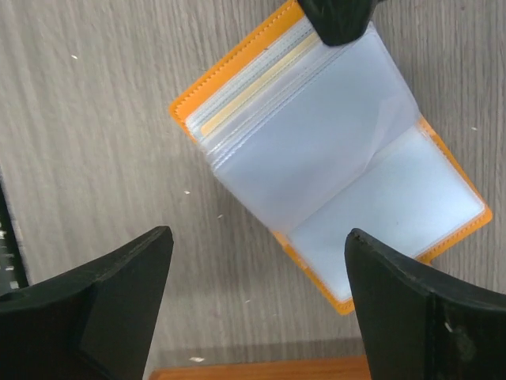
Q1. In a straight line, how far is the card holder at x=328, y=154 from the fingertips? Give it in centimeters. Number only.
A1. 5.9

